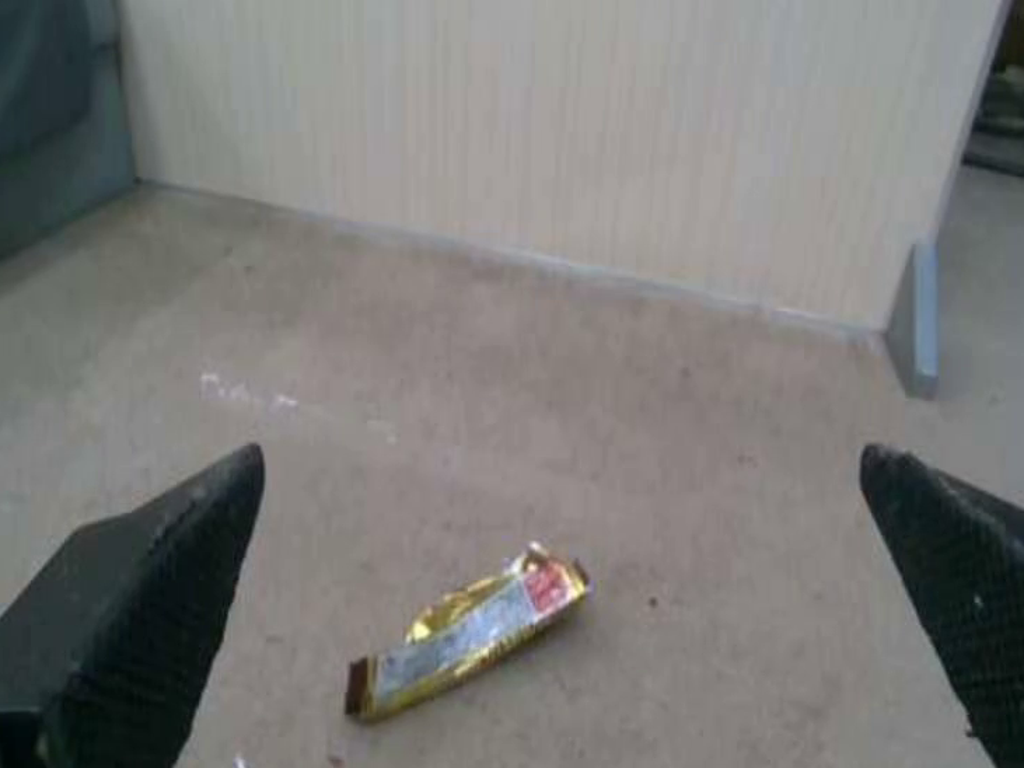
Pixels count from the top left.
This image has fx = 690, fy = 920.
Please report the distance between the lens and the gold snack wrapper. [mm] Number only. 495
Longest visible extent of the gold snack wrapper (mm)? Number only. 191
